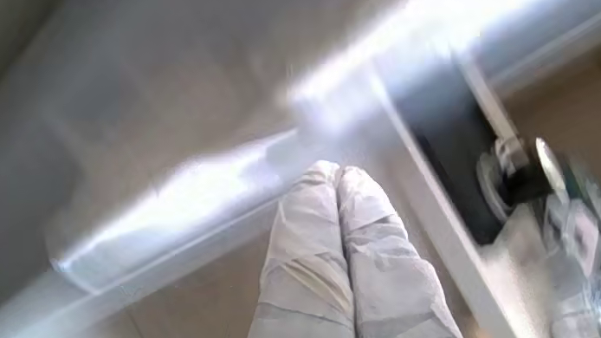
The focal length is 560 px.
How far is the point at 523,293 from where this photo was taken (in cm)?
79.8

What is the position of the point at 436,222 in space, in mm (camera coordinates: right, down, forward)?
(180, 72, 753)

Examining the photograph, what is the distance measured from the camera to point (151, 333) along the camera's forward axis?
125.0 cm

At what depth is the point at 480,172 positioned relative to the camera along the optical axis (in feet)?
2.785

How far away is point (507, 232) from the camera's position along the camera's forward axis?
86.1 cm

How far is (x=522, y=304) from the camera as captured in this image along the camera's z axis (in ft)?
2.547

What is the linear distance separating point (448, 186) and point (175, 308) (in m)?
0.805

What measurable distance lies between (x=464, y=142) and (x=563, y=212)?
22.3 cm

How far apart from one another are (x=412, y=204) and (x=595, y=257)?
15.01 inches

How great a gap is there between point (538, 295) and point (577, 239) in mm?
148

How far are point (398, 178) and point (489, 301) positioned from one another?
0.661 ft

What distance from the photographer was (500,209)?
2.730ft

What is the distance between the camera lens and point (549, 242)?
91.6cm

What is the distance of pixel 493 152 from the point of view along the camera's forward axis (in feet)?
2.907

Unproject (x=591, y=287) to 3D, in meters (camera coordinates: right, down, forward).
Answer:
(0.444, 0.181, 0.854)

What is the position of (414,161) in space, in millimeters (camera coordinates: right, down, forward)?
(149, -9, 749)

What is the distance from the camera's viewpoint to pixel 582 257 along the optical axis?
0.894 metres
